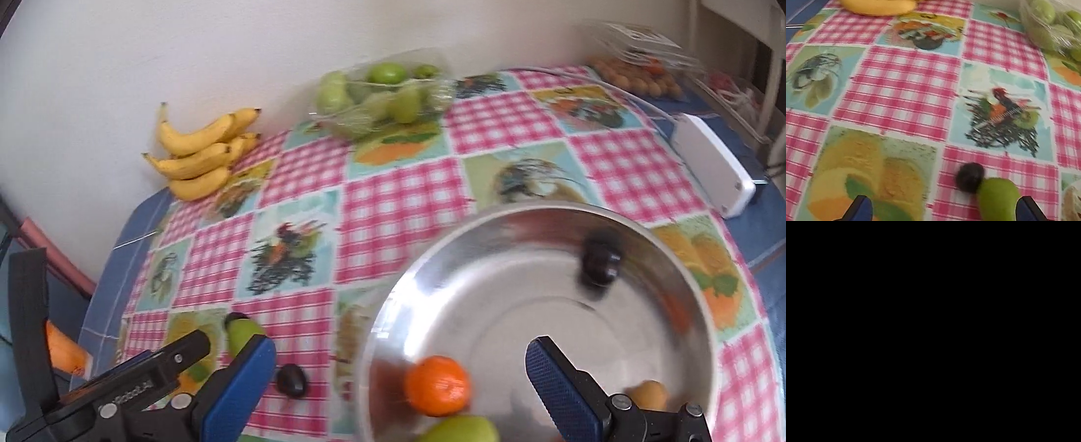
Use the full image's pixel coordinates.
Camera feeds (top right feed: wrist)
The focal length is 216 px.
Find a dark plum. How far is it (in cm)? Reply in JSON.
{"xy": [970, 178], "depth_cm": 17.2}
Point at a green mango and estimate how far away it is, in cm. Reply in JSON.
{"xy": [998, 218], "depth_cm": 14.9}
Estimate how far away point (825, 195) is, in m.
0.170
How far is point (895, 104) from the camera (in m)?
0.222
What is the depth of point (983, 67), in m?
0.261
